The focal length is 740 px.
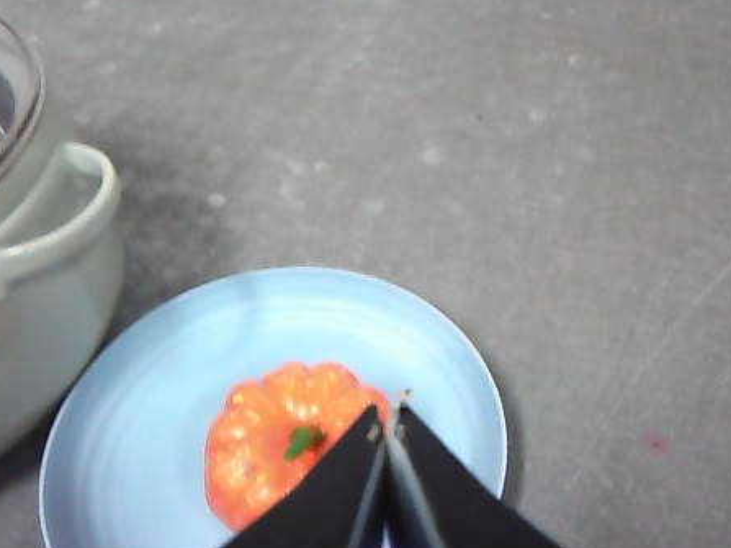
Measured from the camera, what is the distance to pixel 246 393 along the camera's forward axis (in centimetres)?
29.8

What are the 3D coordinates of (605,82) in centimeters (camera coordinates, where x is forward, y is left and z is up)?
(54.1, -17.7, 14.1)

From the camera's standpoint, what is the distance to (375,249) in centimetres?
43.3

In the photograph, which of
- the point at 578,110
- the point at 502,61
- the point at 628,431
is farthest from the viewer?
the point at 502,61

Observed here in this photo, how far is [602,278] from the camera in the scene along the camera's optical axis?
0.41m

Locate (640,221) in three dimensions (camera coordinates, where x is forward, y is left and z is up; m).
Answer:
(0.438, -0.164, 0.031)

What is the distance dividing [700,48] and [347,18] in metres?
0.28

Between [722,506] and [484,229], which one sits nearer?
[722,506]

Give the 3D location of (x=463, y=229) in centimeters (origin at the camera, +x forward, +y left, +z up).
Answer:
(44.1, -5.9, 2.7)

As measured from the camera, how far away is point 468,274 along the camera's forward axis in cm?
41.6

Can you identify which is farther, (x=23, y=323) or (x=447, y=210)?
(x=447, y=210)

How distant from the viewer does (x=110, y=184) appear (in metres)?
0.29

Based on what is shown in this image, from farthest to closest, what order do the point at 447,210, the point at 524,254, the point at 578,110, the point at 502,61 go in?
1. the point at 502,61
2. the point at 578,110
3. the point at 447,210
4. the point at 524,254

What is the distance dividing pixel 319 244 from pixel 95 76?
0.26 metres

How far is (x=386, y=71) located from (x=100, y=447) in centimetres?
35.2

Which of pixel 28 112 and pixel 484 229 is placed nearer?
pixel 28 112

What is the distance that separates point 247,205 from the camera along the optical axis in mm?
464

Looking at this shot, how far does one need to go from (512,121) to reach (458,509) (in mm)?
455

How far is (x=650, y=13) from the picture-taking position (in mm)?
610

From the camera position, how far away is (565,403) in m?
0.35

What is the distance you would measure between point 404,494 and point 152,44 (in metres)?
0.58

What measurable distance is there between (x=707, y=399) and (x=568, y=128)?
224 mm

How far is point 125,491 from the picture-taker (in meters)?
0.33
